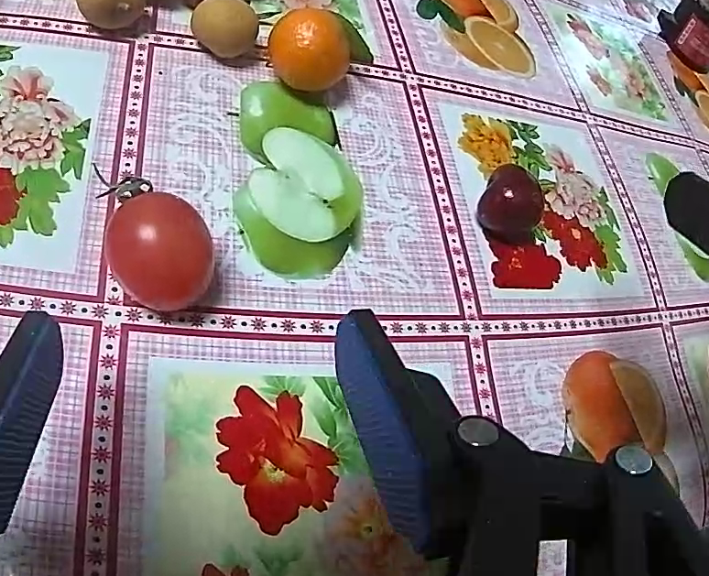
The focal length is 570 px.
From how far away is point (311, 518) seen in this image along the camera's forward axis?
0.492 feet

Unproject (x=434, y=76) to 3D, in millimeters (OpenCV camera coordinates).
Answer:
(43, -100, 263)

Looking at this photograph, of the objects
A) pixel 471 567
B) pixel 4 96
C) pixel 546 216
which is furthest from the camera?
pixel 546 216

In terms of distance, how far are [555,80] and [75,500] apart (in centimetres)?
31.6

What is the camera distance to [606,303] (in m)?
0.242

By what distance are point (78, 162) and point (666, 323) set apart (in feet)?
0.896

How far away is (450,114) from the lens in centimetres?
25.5

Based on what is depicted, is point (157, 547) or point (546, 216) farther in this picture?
point (546, 216)

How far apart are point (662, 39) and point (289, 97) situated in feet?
1.289

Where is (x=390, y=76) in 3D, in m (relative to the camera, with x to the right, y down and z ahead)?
(0.020, -0.096, 0.250)

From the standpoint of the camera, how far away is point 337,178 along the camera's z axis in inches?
8.32

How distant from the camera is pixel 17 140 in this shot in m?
0.162

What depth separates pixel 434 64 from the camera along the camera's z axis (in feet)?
0.875

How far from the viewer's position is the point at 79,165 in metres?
0.170

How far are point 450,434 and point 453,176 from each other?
0.167 meters

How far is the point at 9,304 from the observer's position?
142 mm

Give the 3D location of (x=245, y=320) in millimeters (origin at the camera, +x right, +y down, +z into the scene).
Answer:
(-33, 10, 173)

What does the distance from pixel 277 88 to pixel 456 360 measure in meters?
0.128

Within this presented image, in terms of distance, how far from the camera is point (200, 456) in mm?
147

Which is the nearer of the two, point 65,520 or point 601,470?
point 601,470

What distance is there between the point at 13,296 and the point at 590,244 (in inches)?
9.45

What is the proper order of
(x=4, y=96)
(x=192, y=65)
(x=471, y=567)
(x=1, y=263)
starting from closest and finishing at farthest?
(x=471, y=567)
(x=1, y=263)
(x=4, y=96)
(x=192, y=65)

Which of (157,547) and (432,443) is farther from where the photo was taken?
(157,547)
